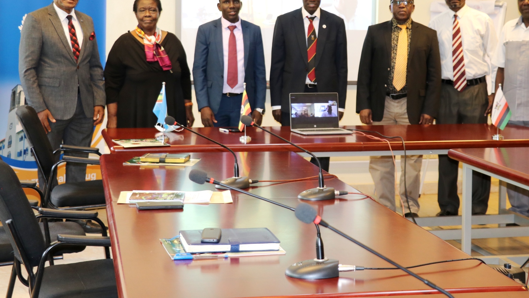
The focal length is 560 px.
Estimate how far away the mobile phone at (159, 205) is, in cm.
189.2
